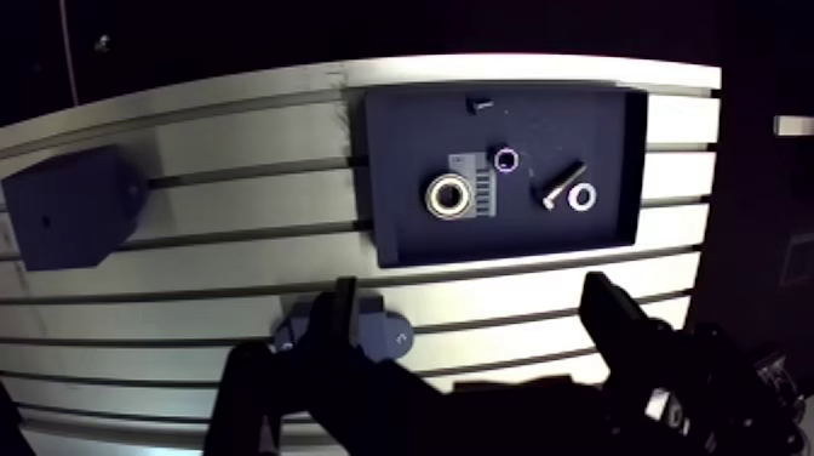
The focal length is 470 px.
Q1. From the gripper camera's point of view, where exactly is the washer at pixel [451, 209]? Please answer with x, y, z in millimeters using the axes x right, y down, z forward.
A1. (45, -17, 336)

